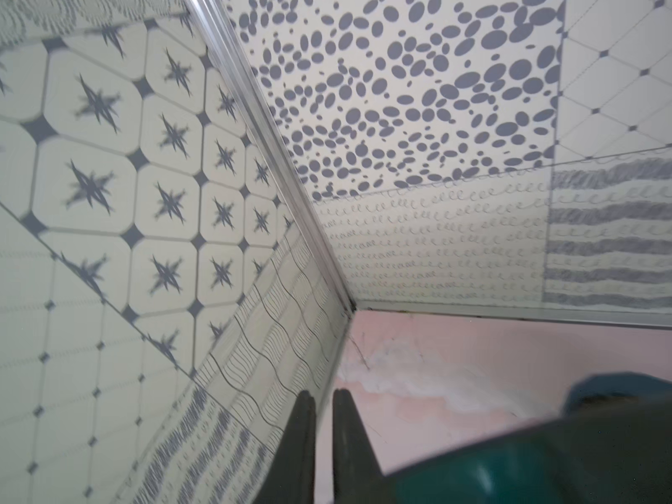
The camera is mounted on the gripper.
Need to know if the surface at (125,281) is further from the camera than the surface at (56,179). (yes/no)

Yes.

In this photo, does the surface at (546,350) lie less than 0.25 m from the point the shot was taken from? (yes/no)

No.

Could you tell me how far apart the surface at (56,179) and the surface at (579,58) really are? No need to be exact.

Approximately 0.53 m.

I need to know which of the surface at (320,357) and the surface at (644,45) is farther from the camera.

The surface at (320,357).

